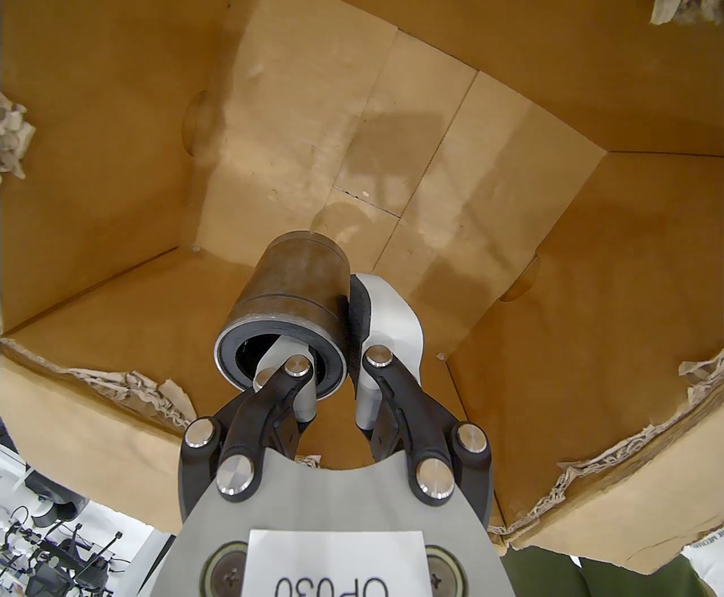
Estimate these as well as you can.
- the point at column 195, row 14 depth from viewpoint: 14.7 centimetres
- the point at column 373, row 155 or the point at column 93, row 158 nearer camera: the point at column 93, row 158
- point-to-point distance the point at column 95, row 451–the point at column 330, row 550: 16.1 centimetres
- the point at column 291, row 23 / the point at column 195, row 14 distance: 6.0 centimetres
